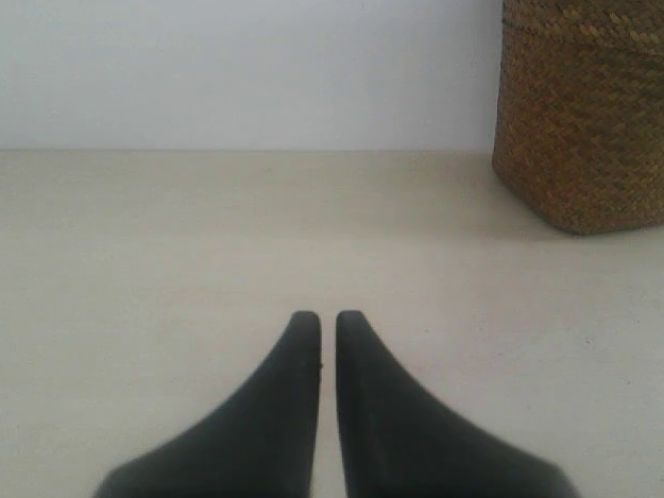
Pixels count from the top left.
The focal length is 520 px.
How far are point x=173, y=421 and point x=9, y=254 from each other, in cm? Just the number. 25.7
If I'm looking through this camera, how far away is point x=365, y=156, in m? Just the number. 0.637
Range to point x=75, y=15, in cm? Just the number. 56.3
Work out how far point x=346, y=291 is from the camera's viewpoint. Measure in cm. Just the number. 42.2
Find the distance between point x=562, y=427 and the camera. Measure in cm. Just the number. 31.8
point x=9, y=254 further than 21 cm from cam yep
